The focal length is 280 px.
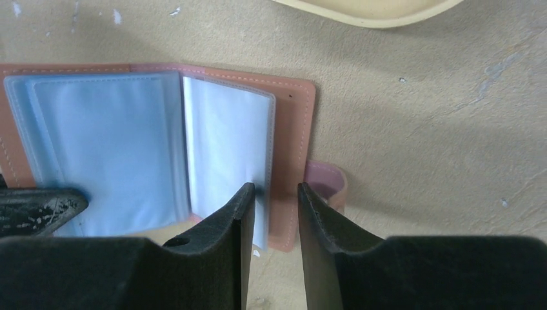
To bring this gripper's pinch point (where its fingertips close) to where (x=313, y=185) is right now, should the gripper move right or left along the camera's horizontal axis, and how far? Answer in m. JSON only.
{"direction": "right", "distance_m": 0.021}

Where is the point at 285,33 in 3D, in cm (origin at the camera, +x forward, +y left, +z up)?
(13.2, -0.3, 6.0)

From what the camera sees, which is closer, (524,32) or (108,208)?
(524,32)

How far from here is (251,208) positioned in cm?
12.9

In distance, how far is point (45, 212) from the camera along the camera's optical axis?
13.5cm

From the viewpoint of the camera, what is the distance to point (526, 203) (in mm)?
133

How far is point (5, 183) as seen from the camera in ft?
0.427

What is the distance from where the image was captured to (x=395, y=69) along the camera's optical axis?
12.6 cm

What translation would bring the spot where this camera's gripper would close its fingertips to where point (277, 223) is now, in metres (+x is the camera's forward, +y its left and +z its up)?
(0.023, -0.001, -0.024)

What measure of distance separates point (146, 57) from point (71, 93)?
0.046m

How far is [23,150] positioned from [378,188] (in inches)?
6.79

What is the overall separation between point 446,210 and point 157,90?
0.529 ft

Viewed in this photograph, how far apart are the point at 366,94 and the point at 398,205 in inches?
2.45

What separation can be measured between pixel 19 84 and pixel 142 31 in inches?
2.45

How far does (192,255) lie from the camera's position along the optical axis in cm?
4.3

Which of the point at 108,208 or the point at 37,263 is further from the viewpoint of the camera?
the point at 108,208

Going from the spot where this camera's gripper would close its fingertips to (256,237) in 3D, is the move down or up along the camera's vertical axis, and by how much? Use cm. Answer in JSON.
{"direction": "down", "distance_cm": 3.3}

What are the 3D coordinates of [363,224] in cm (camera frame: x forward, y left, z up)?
(16.0, -4.8, -3.7)

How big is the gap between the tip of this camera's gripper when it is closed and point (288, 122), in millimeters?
35

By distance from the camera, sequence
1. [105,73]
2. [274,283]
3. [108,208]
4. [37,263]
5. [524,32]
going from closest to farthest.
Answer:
[37,263] → [524,32] → [105,73] → [108,208] → [274,283]

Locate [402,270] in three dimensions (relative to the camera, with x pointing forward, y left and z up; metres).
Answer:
(0.033, -0.015, -0.013)

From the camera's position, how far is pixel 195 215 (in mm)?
187

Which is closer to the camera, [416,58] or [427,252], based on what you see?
[427,252]

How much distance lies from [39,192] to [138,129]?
0.053 m

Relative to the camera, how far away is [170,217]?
0.176 metres

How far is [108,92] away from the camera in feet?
0.432

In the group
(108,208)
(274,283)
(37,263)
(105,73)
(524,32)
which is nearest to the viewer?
(37,263)
